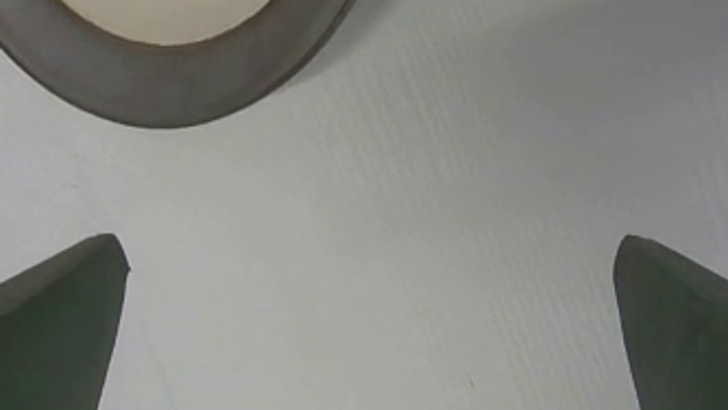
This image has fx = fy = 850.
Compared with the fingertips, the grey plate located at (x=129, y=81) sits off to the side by 8.3 cm to the left.
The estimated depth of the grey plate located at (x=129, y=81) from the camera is 29.7 cm.
